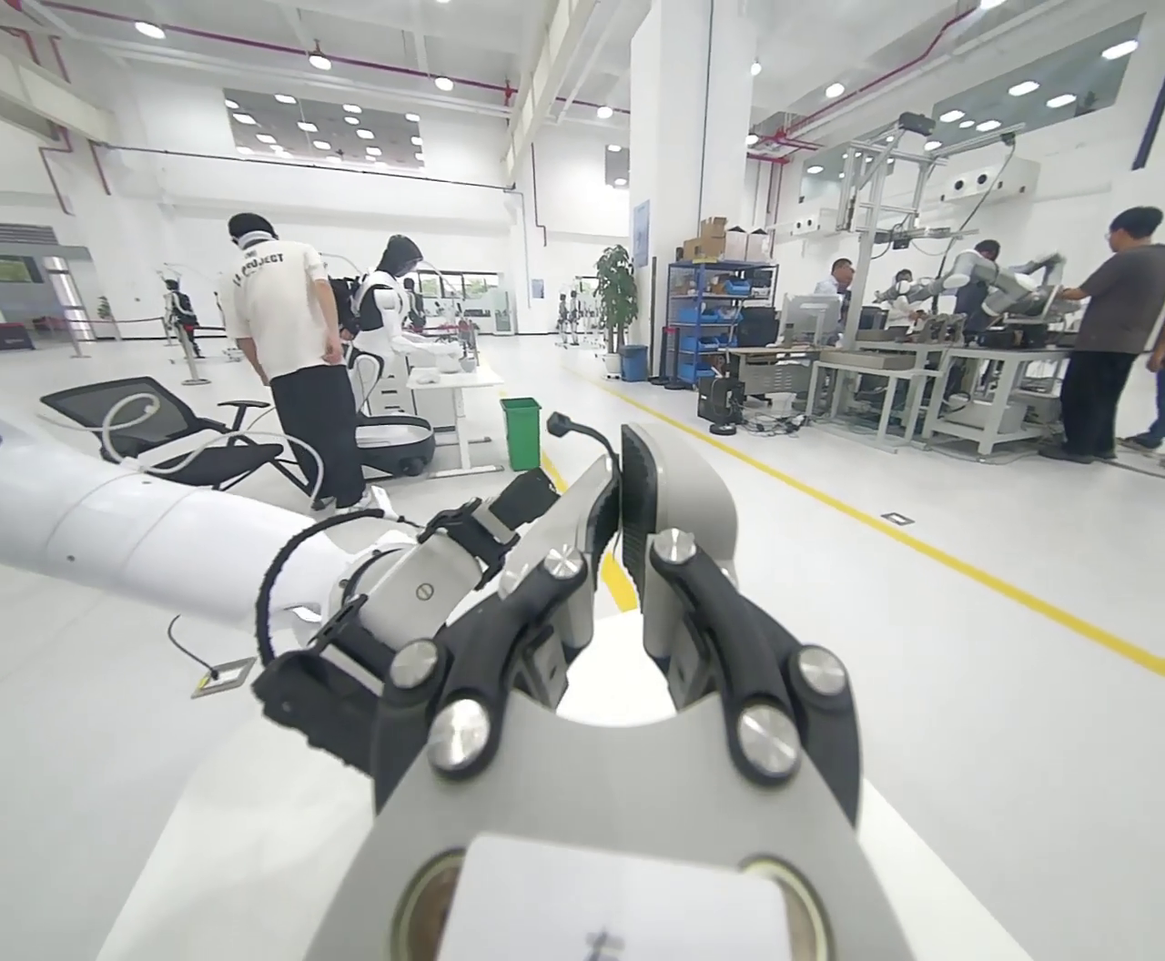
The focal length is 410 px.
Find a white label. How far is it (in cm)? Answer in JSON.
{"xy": [528, 899], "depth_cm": 4.3}
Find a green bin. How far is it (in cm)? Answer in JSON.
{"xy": [523, 425], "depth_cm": 271.6}
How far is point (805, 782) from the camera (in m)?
0.05
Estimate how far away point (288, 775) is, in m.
0.39
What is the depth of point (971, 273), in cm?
281.2
